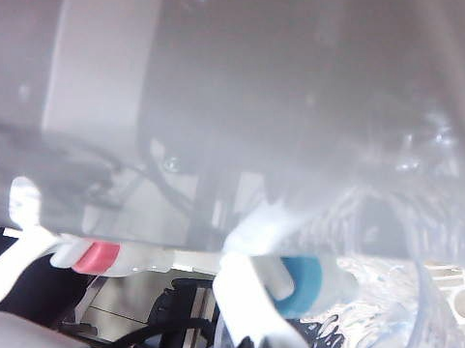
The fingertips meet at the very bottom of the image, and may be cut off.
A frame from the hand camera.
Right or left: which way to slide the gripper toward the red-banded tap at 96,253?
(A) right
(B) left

B

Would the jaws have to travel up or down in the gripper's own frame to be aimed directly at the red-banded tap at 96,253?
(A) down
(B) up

A

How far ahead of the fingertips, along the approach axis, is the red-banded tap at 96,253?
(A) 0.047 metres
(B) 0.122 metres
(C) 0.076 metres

C

